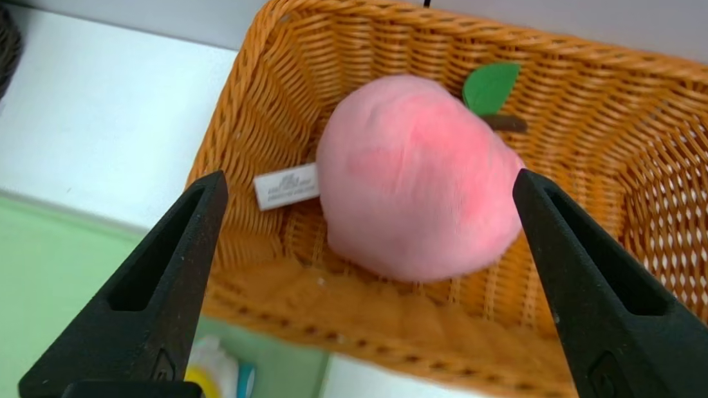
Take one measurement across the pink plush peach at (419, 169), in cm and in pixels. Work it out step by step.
Real span ≈ 11.2 cm
Edges: (415, 281), (423, 78)
Apparent span = √((423 − 415)² + (281 − 78)²) = 203 px
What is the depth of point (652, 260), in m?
0.254
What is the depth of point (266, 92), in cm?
25.9
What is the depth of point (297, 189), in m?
0.264
